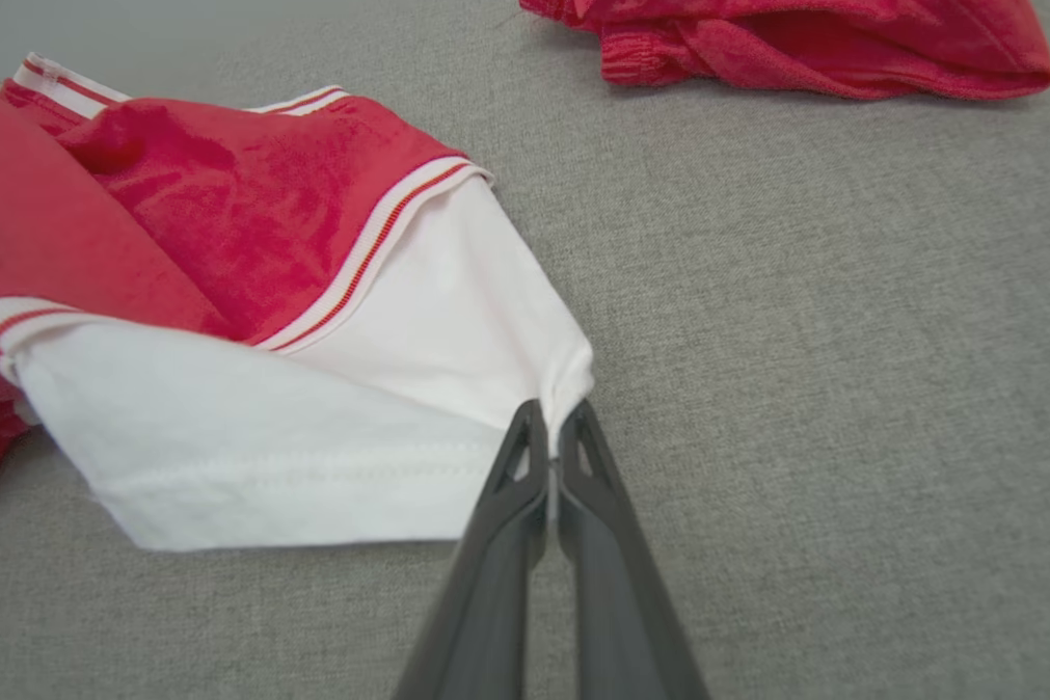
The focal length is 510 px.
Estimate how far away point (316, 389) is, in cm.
11.3
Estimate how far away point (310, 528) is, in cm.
11.2
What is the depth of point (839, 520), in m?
0.113
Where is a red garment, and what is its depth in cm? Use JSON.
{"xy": [864, 26], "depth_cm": 14.6}
